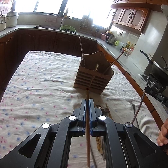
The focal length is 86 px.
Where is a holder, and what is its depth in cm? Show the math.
Location: (93, 77)
Edges: (90, 90), (101, 51)
Size in pixels = √((101 - 90)² + (90 - 51)²) = 41 px
True size ≈ 18.8 cm
Depth = focal length × true size / size in pixels = 86 × 18.8 / 41 = 39.4 cm
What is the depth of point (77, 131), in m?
0.070
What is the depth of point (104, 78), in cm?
36.4
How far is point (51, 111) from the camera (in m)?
0.263
